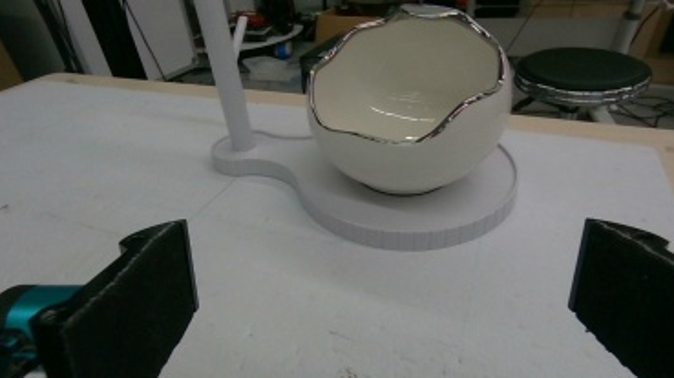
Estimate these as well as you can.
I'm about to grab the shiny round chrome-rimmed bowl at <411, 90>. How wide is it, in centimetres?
12.5 cm
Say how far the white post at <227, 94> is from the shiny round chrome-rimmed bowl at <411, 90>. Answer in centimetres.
14.8 cm
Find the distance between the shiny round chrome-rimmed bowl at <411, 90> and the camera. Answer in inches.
12.2 in
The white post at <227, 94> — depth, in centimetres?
32.2 cm
